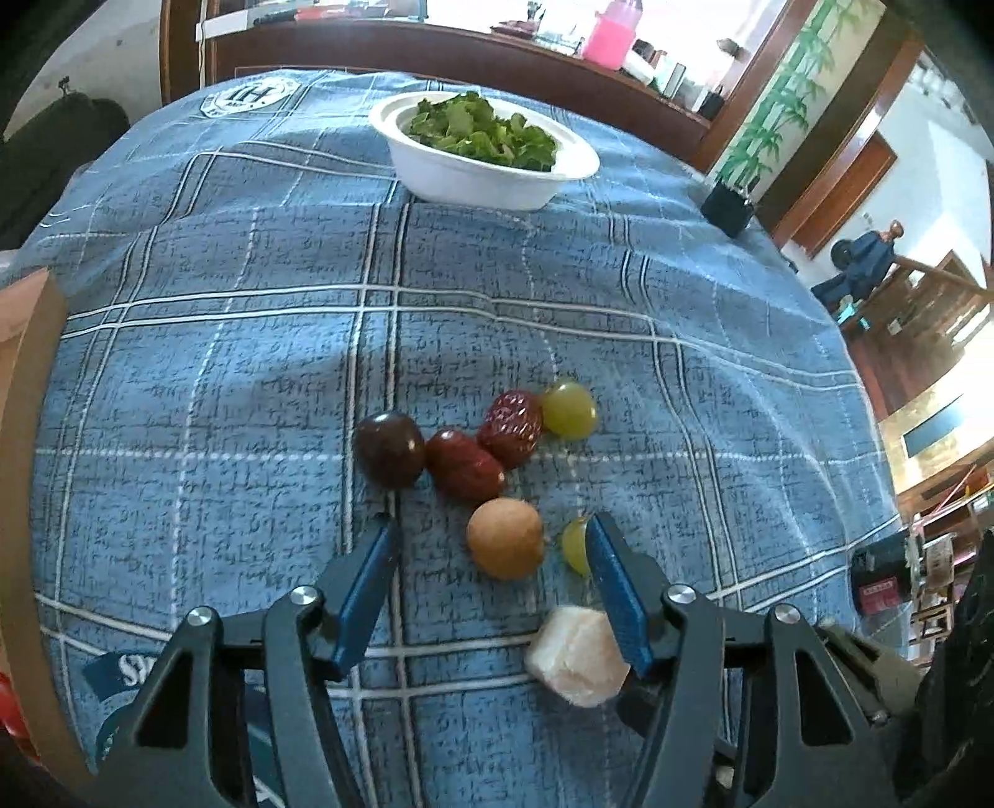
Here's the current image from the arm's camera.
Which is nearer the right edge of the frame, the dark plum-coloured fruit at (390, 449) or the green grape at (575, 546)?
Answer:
the green grape
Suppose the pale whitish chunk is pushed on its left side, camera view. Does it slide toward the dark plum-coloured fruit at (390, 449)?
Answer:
no
